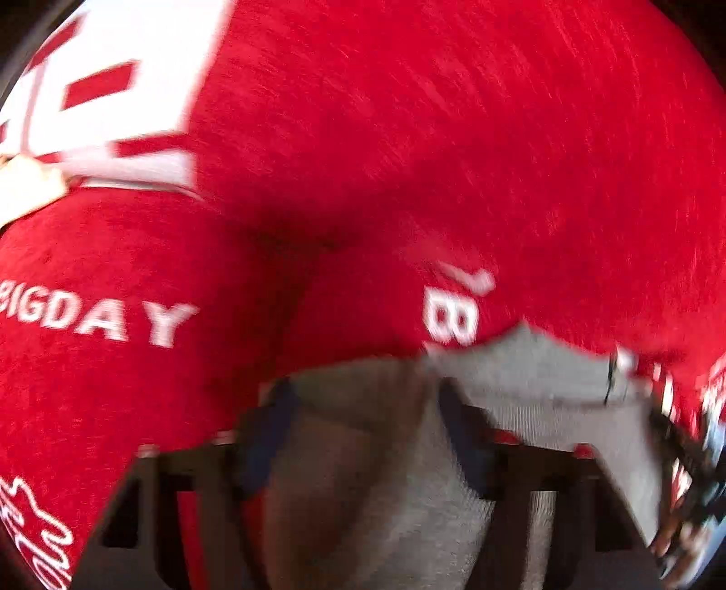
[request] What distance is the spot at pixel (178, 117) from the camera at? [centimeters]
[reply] That's 9.6 centimeters.
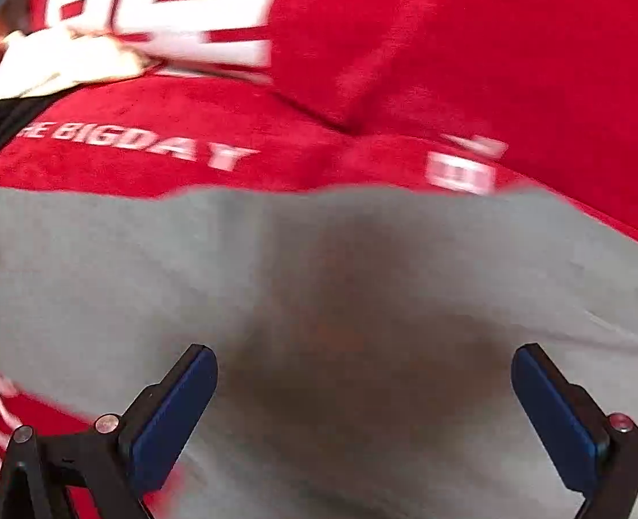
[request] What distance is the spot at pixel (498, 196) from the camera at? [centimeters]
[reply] That's 23.2 centimeters.
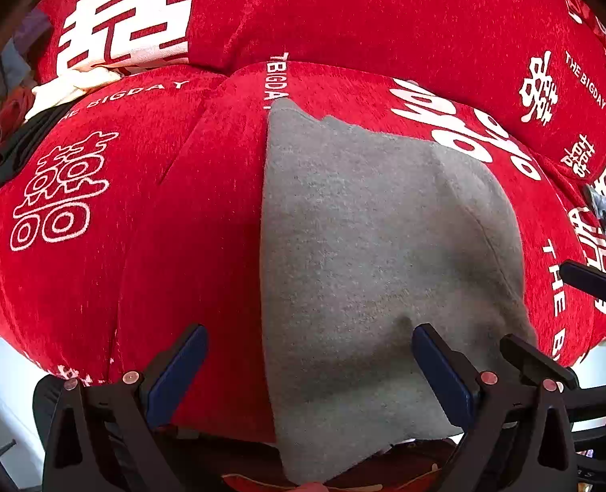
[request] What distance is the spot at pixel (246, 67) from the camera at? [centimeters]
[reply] That's 35.6 centimeters.
